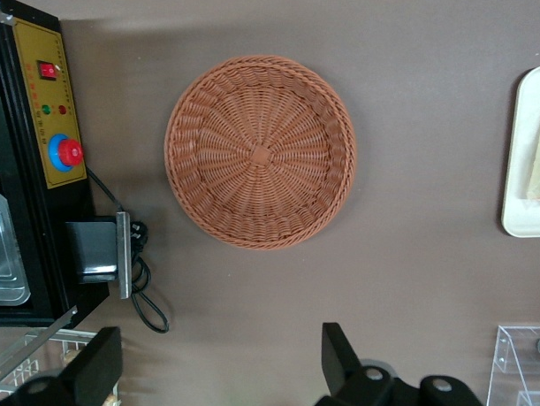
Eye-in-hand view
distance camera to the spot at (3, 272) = 56.2 centimeters
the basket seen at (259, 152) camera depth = 55.6 centimeters
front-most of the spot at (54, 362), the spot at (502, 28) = the spot at (502, 28)
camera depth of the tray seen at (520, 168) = 53.4 centimeters
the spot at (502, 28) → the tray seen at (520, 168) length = 21.0 centimeters
